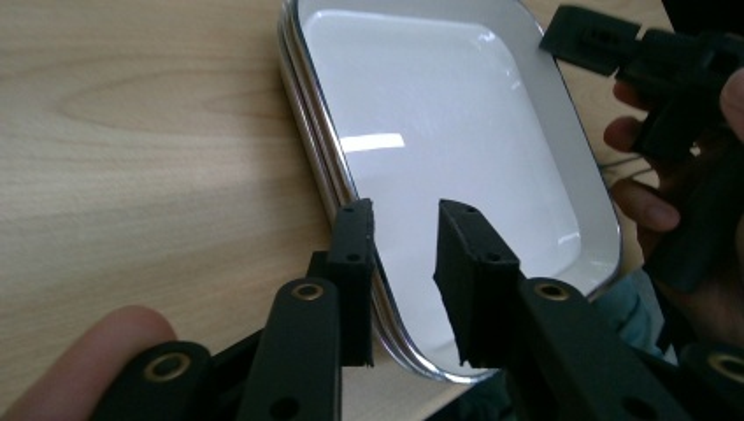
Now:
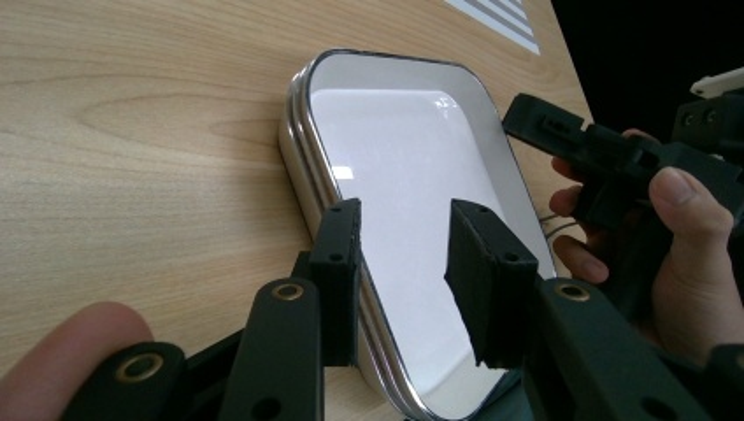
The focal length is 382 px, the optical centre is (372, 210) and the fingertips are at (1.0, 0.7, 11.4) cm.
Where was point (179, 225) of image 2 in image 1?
[177, 213]
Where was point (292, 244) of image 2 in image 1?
[305, 224]
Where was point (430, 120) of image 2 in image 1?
[467, 58]
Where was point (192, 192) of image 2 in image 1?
[188, 176]
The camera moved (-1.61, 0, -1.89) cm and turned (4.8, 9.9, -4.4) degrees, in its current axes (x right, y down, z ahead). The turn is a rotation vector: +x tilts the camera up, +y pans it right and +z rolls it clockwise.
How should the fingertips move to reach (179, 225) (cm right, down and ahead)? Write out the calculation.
In image 1: (177, 213)
Lens distortion: small
Corrected for the turn = (177, 213) rotated by (-4.8, -9.9, 4.4) degrees = (83, 228)
Parallax in x = 83 - 179 = -96 px
Pixels from centre = 83 - 372 = -289 px
Depth = (focal length × move right - pixels from centre × move ahead) / parallax = (382 × (-1.61) - (-289) × (-1.89)) / (-96) = (-615.02 - 546.21) / (-96) = -1161.23 / (-96) = 12.1 cm
Right of the camera = (x - centre x) × depth / focal length = (179 - 372) × 12.1 / 382 = -6.1 cm
Down from the camera = (y - centre y) × depth / focal length = (225 - 210) × 12.1 / 382 = 0.5 cm
From the fingertips = (right, down, depth) - fingertips = (-6.1, 0.5, 12.1) - (1.0, 0.7, 11.4) = (-7.1, -0.2, 0.7) cm
Is that point where the fingertips would close? no
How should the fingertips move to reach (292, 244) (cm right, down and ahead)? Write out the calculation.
In image 1: (305, 224)
Lens distortion: small
Corrected for the turn = (305, 224) rotated by (-4.8, -9.9, 4.4) degrees = (231, 250)
Parallax in x = 231 - 292 = -61 px
Pixels from centre = 231 - 372 = -141 px
Depth = (focal length × move right - pixels from centre × move ahead) / parallax = (382 × (-1.61) - (-141) × (-1.89)) / (-61) = (-615.02 - 266.49) / (-61) = -881.51 / (-61) = 14.5 cm
Right of the camera = (x - centre x) × depth / focal length = (292 - 372) × 14.5 / 382 = -3.0 cm
Down from the camera = (y - centre y) × depth / focal length = (244 - 210) × 14.5 / 382 = 1.3 cm
From the fingertips = (right, down, depth) - fingertips = (-3.0, 1.3, 14.5) - (1.0, 0.7, 11.4) = (-4.0, 0.6, 3.1) cm
Is that point where the fingertips would close? no
